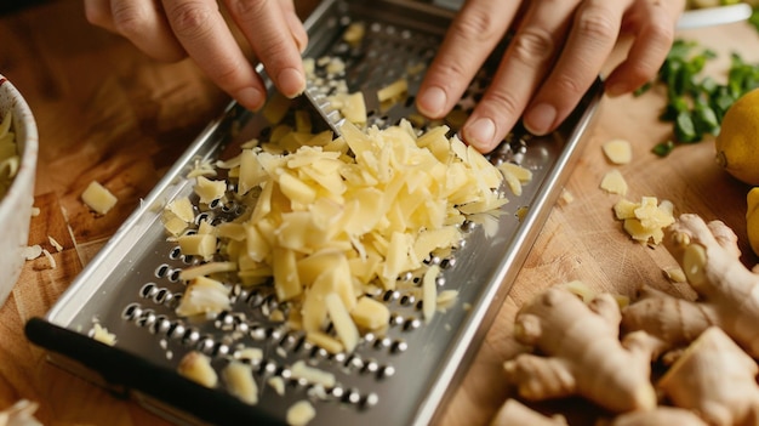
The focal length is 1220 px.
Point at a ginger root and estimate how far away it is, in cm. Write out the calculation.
Pixel: (581, 353)
Opposite edges: (515, 324), (655, 392)
Span in the image = sqrt((655 - 515)**2 + (392 - 324)**2) = 156 px
Physical span ~ 6.2 cm
Depth = focal length * physical span / span in the image = 1220 * 6.2 / 156 = 48.5 cm
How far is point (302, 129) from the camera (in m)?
0.592
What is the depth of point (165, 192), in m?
0.560
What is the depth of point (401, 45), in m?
0.662
